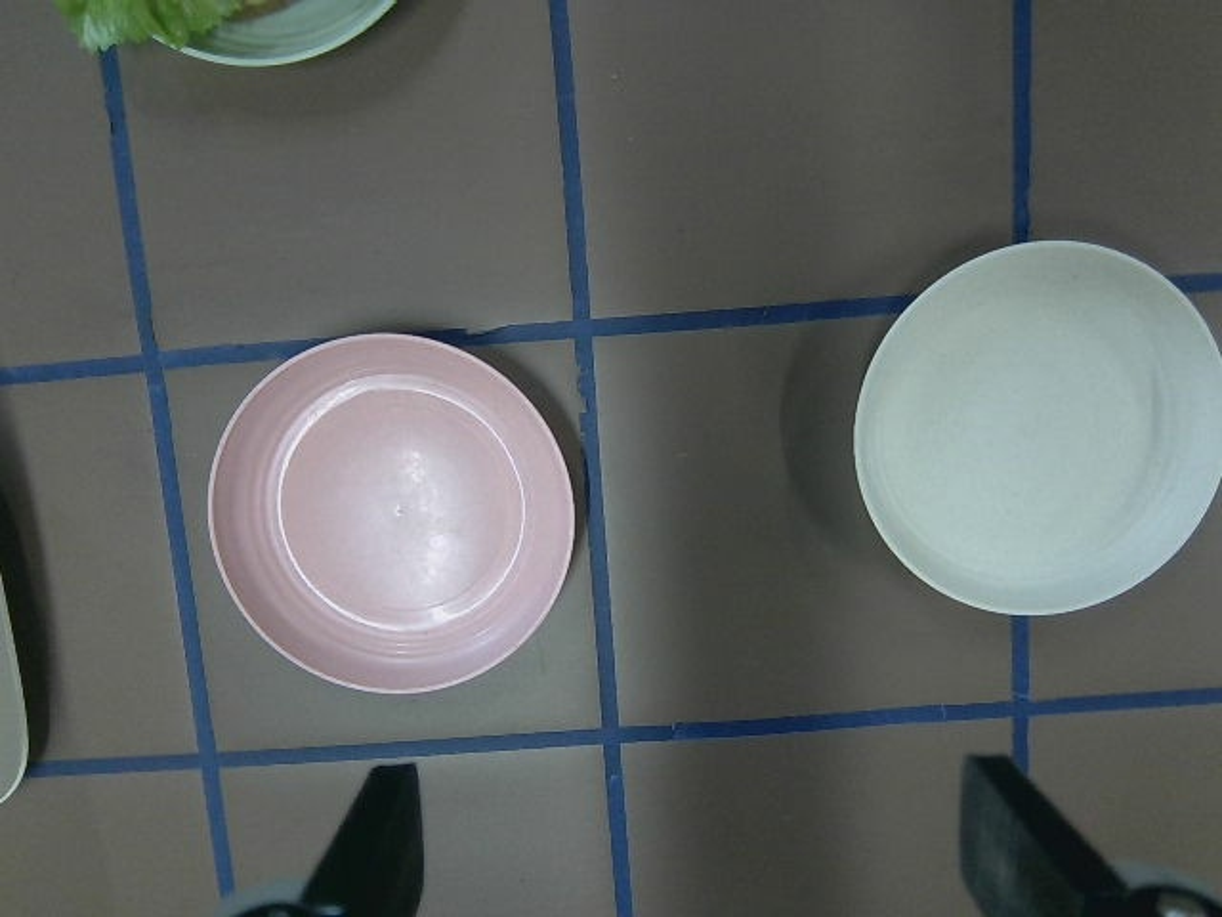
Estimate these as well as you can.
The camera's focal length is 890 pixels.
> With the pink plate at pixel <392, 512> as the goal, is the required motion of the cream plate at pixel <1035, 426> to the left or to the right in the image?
Left
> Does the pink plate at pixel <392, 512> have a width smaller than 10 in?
Yes
